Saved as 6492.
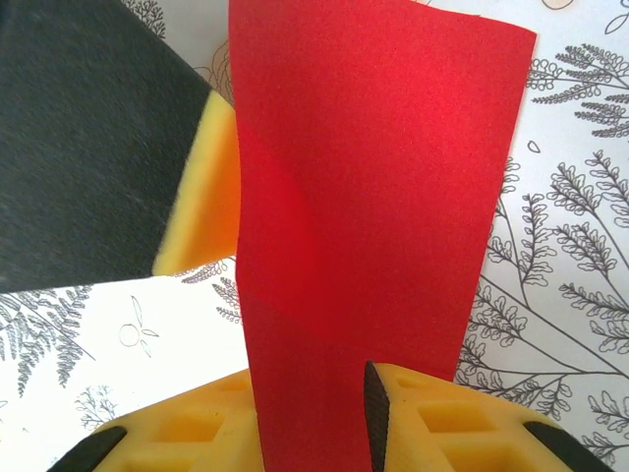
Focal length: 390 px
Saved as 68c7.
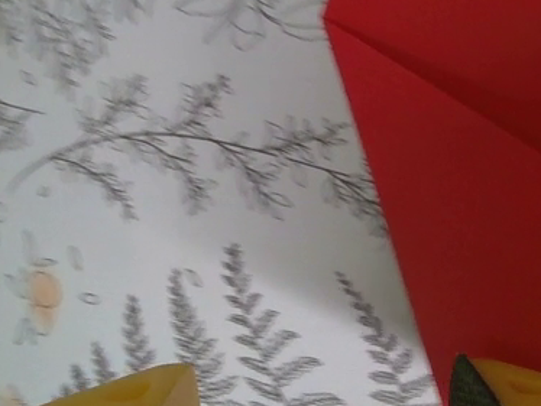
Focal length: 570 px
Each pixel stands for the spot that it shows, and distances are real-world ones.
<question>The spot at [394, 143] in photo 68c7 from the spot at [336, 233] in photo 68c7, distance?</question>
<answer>About 2.5 cm</answer>
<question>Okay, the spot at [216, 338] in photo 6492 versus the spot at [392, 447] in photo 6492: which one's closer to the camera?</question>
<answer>The spot at [392, 447] in photo 6492</answer>
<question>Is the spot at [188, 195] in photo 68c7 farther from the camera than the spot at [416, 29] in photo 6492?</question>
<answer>Yes</answer>
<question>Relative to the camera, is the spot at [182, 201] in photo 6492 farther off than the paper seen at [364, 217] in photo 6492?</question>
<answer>No</answer>
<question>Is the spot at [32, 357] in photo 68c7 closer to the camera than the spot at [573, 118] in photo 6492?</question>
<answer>No</answer>
